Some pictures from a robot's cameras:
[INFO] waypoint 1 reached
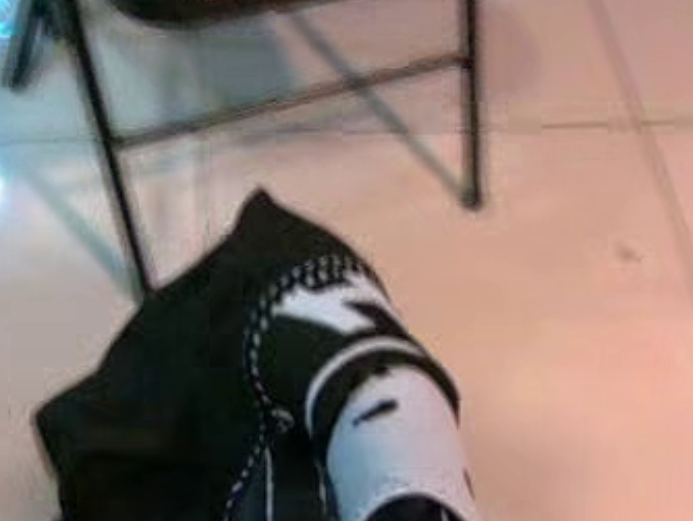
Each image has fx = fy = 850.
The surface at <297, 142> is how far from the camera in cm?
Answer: 103.8
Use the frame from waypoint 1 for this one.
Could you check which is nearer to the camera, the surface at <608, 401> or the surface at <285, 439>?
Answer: surface at <285, 439>
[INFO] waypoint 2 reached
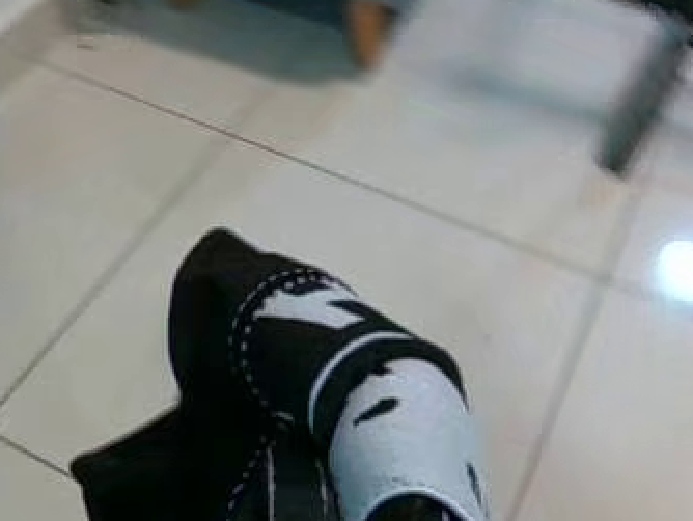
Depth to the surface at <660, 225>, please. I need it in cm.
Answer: 119.0
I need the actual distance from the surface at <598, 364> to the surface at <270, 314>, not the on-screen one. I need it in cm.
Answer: 97.5
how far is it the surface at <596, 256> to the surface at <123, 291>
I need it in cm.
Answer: 61.0
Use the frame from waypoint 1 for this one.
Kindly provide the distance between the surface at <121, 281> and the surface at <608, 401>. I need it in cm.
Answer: 54.0
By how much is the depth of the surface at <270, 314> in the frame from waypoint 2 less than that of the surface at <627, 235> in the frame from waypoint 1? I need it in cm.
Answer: 90.8
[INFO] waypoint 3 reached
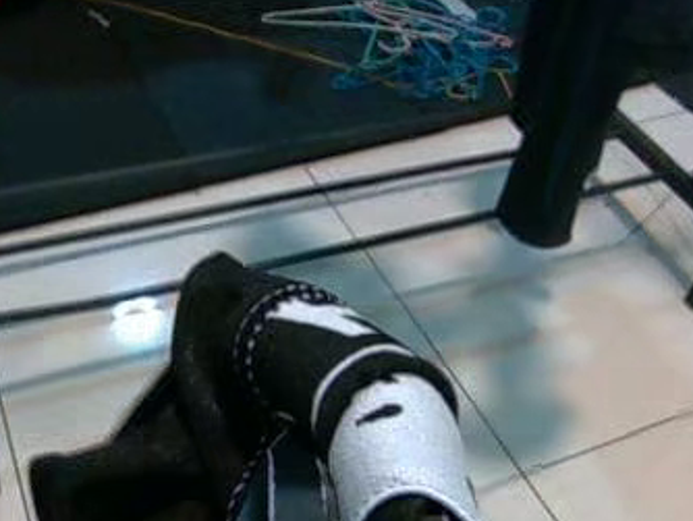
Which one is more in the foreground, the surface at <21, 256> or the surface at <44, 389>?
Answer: surface at <44, 389>
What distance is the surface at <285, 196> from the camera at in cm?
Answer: 126.8
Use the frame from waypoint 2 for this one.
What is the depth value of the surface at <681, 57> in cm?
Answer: 121.0
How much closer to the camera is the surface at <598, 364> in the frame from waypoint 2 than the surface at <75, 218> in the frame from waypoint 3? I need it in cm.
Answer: 16.3
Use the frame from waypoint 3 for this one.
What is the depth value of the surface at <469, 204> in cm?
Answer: 131.7
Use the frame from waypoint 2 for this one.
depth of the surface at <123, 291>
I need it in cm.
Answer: 102.2
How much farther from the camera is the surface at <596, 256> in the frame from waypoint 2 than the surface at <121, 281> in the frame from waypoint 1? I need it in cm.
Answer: 22.6
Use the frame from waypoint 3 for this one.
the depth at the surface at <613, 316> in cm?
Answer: 117.6
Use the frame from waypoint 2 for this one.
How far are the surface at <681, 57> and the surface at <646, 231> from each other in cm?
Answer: 24.2
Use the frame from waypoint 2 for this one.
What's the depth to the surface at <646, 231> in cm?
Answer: 118.1
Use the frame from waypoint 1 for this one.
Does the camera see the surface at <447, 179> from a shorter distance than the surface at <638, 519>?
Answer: nope
